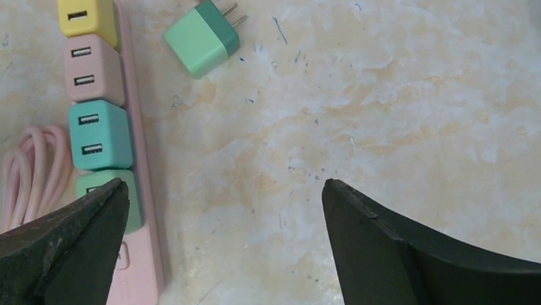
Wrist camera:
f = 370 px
### Of the left or right border of the picture, which does the teal charger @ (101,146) sit nearer to?
left

### Suppose the picture is mirrored left-to-right. Is the teal charger then to the left or right of the green plug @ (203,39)?
right

### If you slide a card upward over the picture from the bottom, which of the green plug or the pink power strip disappears sooner?
the pink power strip

### Which side of the pink power strip would you tap to send it away from the middle of the picture, right or left?
right

### Does the pink power strip come before or after the image centre in a left-to-right scan?
before

